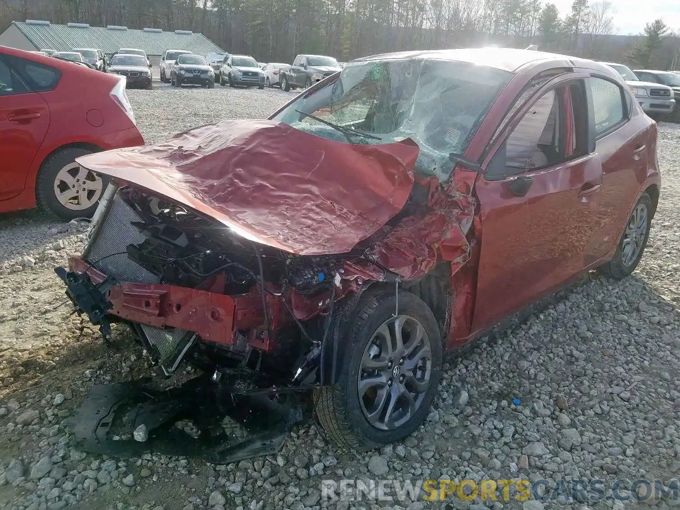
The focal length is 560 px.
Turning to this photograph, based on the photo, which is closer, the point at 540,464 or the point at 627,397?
the point at 540,464

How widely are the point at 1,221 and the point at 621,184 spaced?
5803 millimetres

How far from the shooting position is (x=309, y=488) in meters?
2.60

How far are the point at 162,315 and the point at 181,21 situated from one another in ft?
273

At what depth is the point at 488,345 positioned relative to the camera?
3858mm

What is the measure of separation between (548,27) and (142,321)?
212 feet

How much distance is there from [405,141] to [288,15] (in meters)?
68.0

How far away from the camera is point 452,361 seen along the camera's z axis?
12.0 ft

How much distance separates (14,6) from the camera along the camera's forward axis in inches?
2881

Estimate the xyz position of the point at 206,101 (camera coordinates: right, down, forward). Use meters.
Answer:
(-4.72, -5.42, 19.77)

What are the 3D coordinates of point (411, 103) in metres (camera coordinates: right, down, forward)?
(0.45, -0.96, 3.58)

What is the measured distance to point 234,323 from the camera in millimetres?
2451

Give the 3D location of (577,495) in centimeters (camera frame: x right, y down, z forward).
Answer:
(109, 110, 263)

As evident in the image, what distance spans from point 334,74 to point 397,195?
1.83 metres

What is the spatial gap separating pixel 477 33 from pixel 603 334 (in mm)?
65671

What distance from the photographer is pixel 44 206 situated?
5471 mm

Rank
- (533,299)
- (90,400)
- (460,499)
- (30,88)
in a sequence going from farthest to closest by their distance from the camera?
(30,88)
(533,299)
(90,400)
(460,499)

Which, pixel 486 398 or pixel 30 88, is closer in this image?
pixel 486 398

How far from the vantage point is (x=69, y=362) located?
344cm

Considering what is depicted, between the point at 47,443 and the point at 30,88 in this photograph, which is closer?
the point at 47,443

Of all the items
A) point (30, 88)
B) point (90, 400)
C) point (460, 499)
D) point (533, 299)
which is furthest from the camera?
point (30, 88)

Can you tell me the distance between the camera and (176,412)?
9.88ft

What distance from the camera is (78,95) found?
5.52 m
